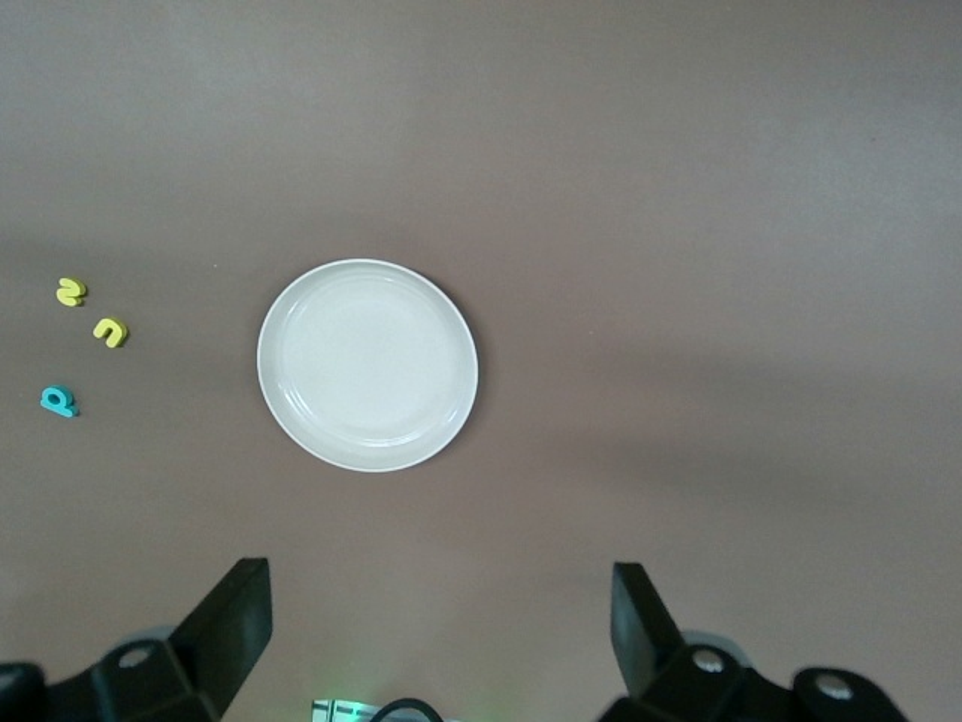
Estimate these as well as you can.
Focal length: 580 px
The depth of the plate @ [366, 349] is 535 mm.
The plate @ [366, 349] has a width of 200 mm.
